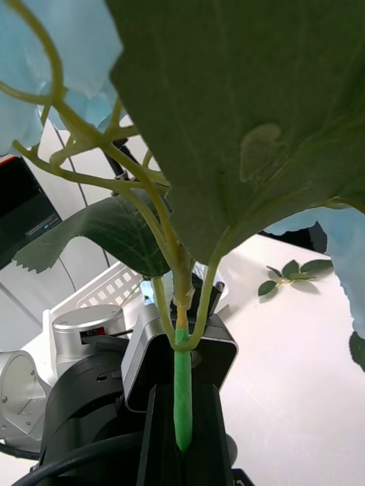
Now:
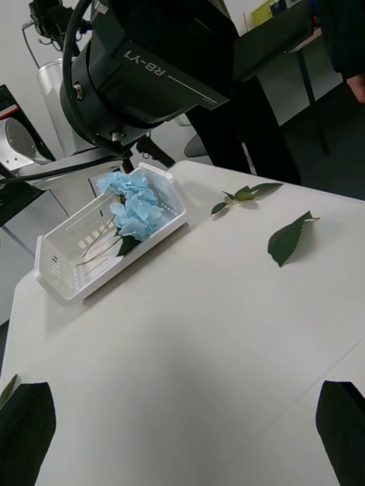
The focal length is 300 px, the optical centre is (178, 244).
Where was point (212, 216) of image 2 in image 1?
[259, 297]
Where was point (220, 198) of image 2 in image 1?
[263, 274]
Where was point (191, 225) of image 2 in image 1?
[232, 307]
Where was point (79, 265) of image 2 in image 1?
hidden
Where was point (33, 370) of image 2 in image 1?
out of view
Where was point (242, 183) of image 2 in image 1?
[288, 256]
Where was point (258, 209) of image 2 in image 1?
[317, 293]
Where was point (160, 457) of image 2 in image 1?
out of view
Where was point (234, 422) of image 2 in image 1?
out of view
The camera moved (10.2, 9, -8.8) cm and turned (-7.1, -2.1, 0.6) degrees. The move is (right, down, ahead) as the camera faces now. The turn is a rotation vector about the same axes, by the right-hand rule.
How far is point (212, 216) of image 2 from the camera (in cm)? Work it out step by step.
Match in image 1: (259, 297)
Lens distortion: small
Corrected for the turn = (259, 297) rotated by (7.1, 2.1, -0.6) degrees = (270, 259)
Shift in x = 270 - 212 = 58 px
Pixels from centre = 270 - 178 = 92 px
Depth = (focal length · move right - pixels from centre · move ahead) / shift = (300 · 10.2 - 92 · (-8.8)) / 58 = (3060 - (-809.6)) / 58 = 3869.6 / 58 = 66.7 cm
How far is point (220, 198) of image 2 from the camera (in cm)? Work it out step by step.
Match in image 1: (263, 274)
Lens distortion: small
Corrected for the turn = (263, 274) rotated by (7.1, 2.1, -0.6) degrees = (275, 236)
Shift in x = 275 - 220 = 55 px
Pixels from centre = 275 - 178 = 97 px
Depth = (focal length · move right - pixels from centre · move ahead) / shift = (300 · 10.2 - 97 · (-8.8)) / 55 = (3060 - (-853.6)) / 55 = 3913.6 / 55 = 71.2 cm
